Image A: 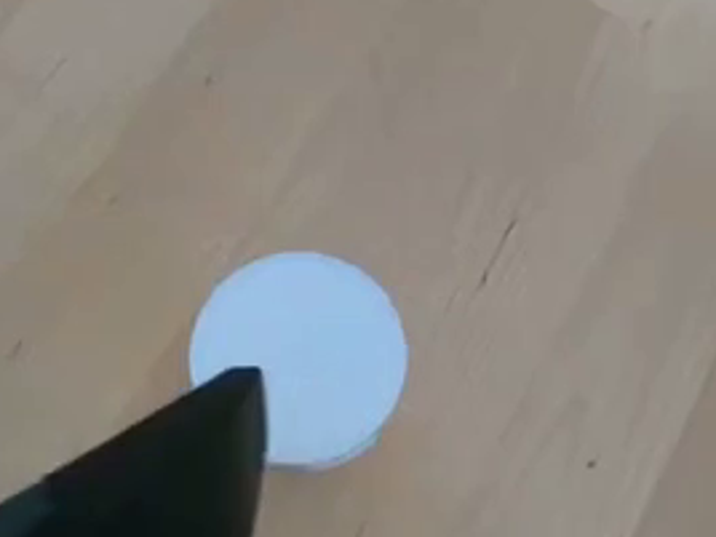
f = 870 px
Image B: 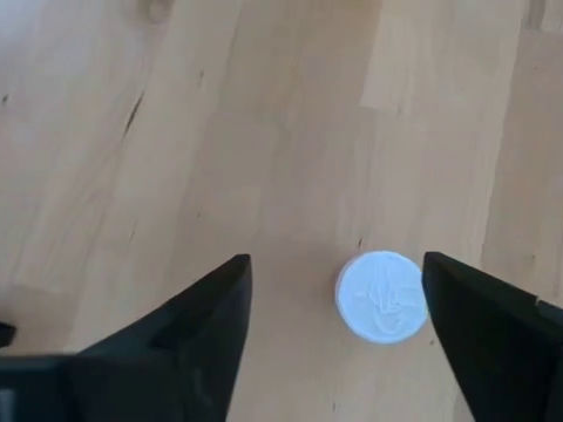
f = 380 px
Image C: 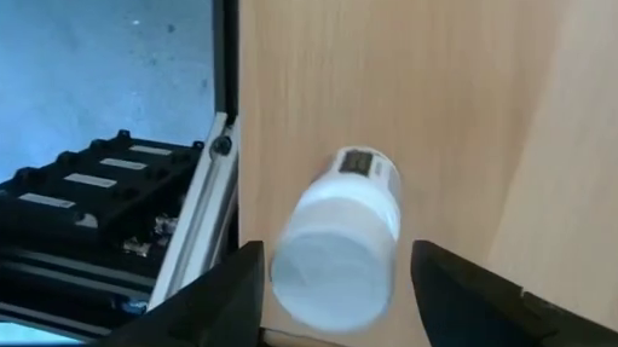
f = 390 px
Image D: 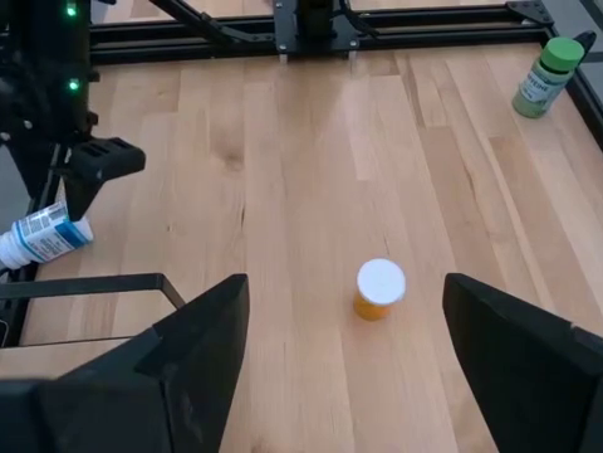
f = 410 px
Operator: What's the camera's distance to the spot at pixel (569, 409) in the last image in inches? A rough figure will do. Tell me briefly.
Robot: Roughly 2 inches from the viewpoint.
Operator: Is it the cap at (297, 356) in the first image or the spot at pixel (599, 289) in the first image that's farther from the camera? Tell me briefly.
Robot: The spot at pixel (599, 289) in the first image is the more distant one.
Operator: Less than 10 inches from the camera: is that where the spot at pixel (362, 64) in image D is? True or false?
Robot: false
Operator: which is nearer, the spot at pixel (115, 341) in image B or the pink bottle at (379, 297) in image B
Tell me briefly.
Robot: The nearer one is the spot at pixel (115, 341) in image B.
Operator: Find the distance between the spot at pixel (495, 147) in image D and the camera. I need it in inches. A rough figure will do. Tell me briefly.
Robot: Maybe 21 inches.
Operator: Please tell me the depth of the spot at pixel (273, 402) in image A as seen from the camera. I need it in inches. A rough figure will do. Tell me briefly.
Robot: Maybe 7 inches.
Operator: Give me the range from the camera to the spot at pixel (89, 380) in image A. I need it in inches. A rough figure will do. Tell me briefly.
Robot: The spot at pixel (89, 380) in image A sits about 10 inches away.
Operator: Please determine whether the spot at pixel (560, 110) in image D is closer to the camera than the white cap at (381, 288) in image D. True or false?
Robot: false
